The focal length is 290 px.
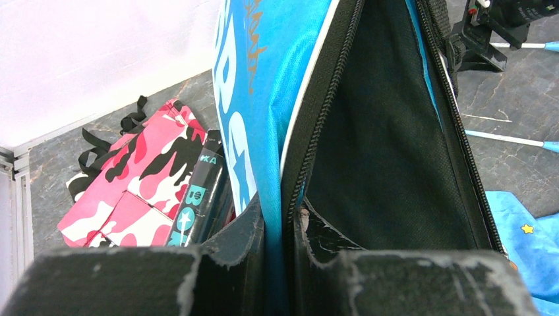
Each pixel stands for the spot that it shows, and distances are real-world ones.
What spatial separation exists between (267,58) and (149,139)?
374 millimetres

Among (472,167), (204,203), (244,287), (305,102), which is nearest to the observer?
(244,287)

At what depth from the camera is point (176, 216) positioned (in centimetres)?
34.0

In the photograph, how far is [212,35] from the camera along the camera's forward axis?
515mm

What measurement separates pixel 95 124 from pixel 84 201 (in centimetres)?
16.9

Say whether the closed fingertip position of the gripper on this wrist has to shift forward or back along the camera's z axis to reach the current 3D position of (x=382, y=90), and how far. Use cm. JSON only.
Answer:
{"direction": "forward", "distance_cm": 5.0}

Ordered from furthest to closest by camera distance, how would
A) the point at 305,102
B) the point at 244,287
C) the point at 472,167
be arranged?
the point at 472,167 → the point at 305,102 → the point at 244,287

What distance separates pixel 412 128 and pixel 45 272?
0.198 metres

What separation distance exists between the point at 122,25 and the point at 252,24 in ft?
1.288

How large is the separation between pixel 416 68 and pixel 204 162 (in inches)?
10.23

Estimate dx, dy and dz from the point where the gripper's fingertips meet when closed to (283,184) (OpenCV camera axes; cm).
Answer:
(0.2, -0.9, -4.5)

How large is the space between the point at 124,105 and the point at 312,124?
53.4cm

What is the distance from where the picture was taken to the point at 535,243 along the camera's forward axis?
34.1cm

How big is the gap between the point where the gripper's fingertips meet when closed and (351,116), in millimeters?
102

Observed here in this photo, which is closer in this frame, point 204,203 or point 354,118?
point 354,118

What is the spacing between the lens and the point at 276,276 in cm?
10.0

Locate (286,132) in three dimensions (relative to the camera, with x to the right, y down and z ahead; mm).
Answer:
(1, -10, 111)

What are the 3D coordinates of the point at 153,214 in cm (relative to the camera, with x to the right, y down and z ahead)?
(-18.7, 7.9, 40.7)

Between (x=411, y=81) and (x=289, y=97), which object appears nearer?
(x=289, y=97)

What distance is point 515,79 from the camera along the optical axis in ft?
1.485

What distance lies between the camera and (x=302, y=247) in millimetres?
76

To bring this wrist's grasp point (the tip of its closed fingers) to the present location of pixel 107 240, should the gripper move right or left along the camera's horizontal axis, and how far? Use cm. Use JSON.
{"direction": "left", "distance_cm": 25.1}

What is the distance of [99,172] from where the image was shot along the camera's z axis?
1.489 ft

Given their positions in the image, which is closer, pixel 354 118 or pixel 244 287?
pixel 244 287

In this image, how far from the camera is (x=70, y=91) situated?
1.619 feet

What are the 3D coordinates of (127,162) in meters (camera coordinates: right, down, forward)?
(-0.240, 0.006, 0.435)

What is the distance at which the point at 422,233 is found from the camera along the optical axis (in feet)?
0.644
